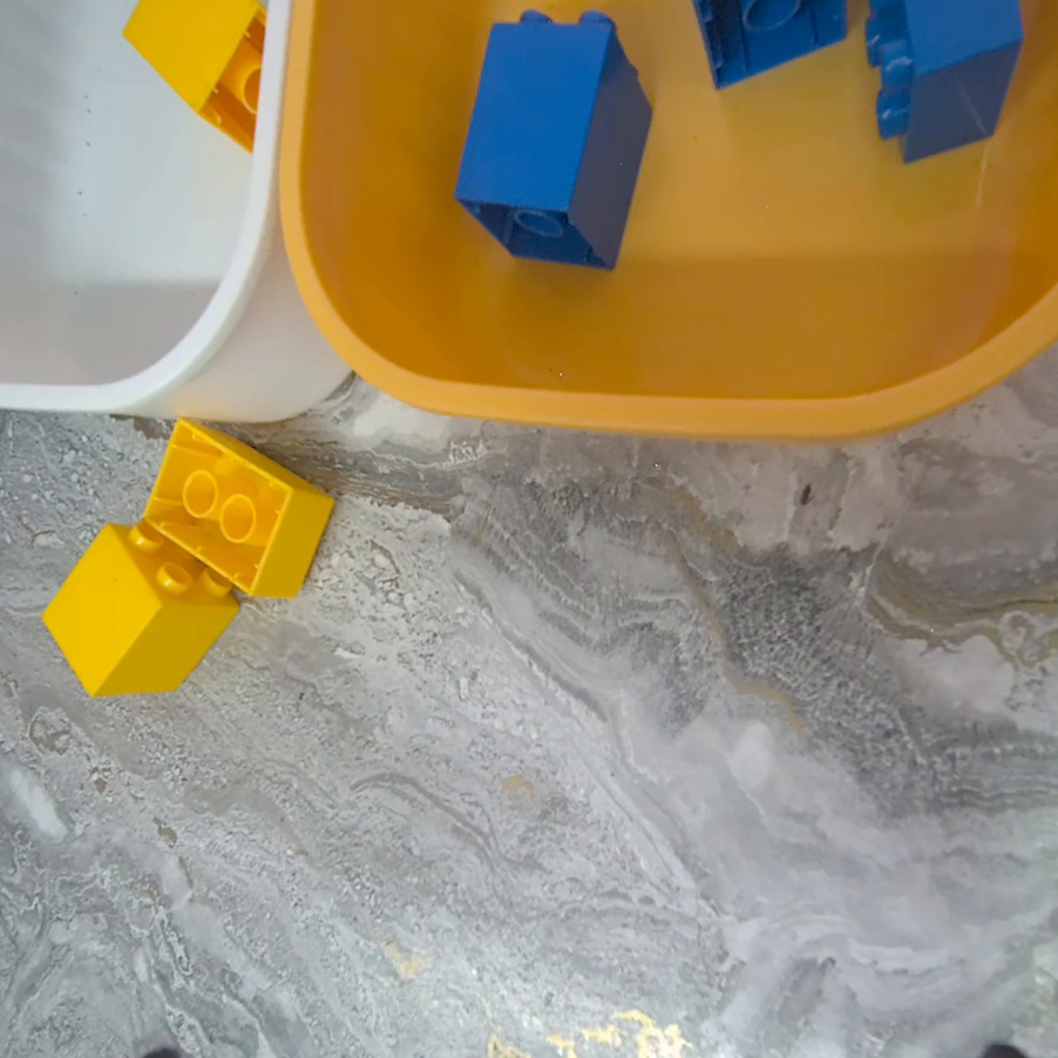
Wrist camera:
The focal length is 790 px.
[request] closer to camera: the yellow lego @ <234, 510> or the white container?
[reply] the yellow lego
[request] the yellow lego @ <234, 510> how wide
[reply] around 0.036 metres
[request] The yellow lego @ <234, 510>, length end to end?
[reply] around 0.054 metres
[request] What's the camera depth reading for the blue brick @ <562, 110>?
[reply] around 0.178 metres
